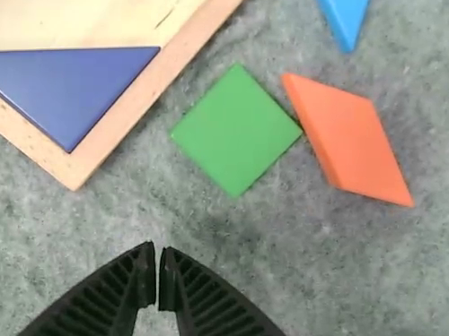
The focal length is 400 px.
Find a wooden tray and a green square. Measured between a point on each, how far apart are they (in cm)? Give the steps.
Wooden tray: pixel (136, 99), depth ≈ 14.3 cm
Green square: pixel (235, 130), depth ≈ 14.8 cm
Offset across the image ≈ 3.7 cm
Depth offset = 14.8 - 14.3 = 0.5 cm
Distance = √(offset across the image² + depth offset²) = √(3.7² + 0.5²) = 3.7 cm
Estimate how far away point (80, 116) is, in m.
0.141
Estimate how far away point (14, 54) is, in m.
0.136
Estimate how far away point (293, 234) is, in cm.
16.7
